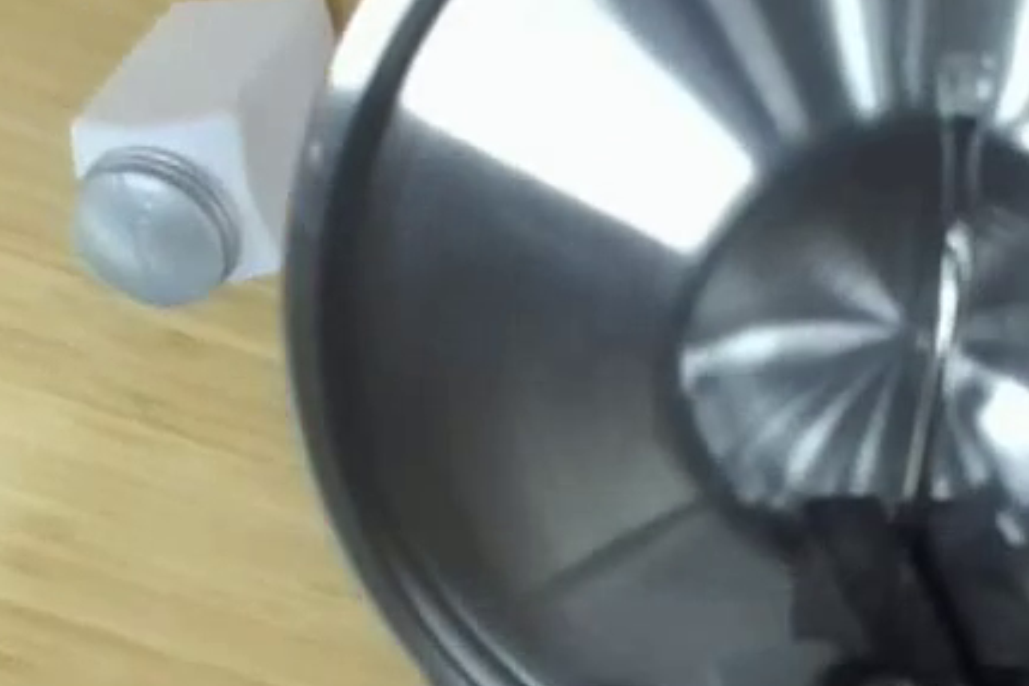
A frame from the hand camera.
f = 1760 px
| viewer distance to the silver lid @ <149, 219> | 12.9 inches |
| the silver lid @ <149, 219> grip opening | 1.3 inches |
